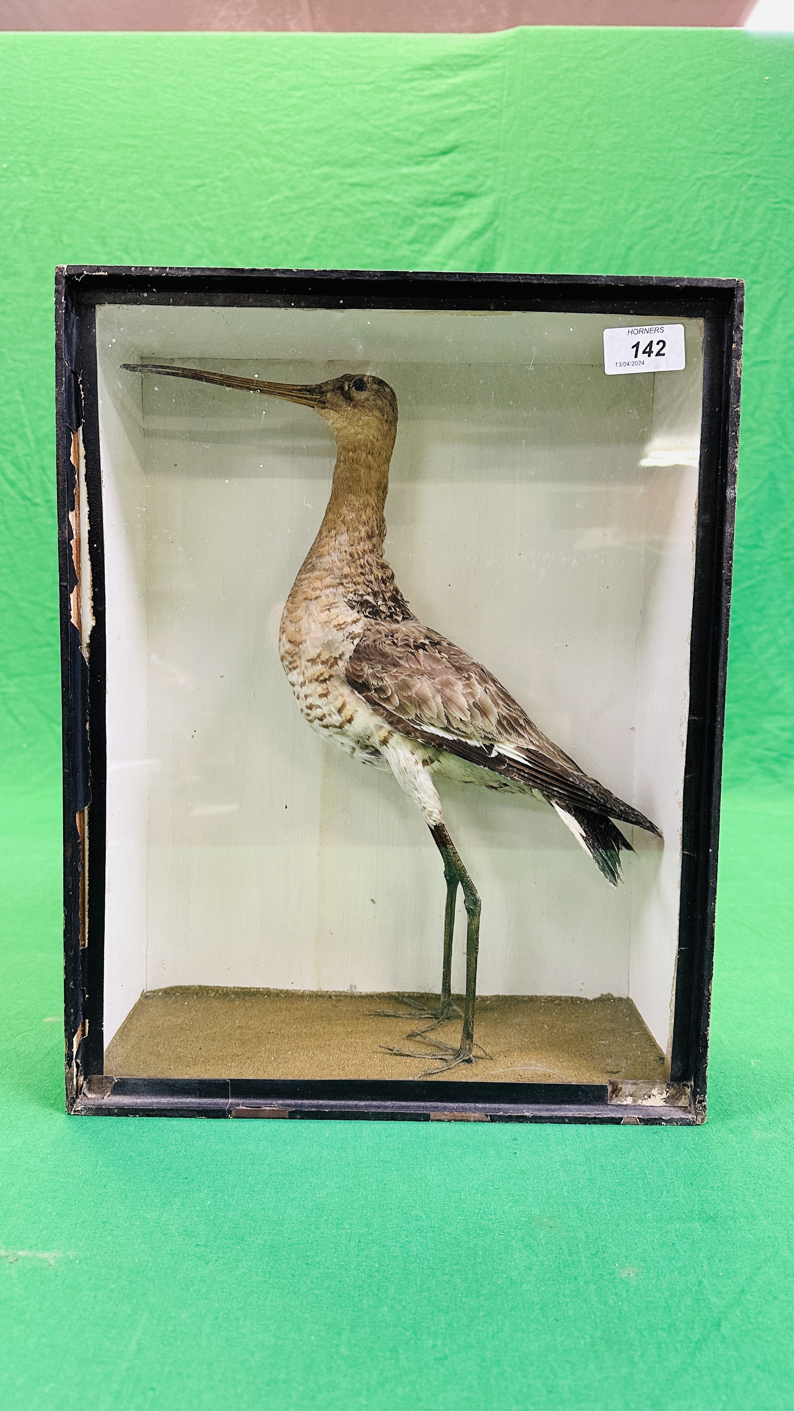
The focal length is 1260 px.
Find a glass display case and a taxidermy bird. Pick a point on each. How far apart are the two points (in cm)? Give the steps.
Glass display case: at (417, 692), depth: about 62.7 cm
Taxidermy bird: at (411, 679), depth: about 62.8 cm
Gap in the image plane: about 0.7 cm
Depth gap = 62.8 - 62.7 = 0.1 cm
Straight-line distance = sqrt(gap in the image plane^2 + depth gap^2) = sqrt(0.7^2 + 0.1^2) = 0.7 cm
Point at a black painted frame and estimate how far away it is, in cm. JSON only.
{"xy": [698, 724], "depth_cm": 60.4}
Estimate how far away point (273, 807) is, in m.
0.702
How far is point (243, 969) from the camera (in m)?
0.712
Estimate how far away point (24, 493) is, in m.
0.908
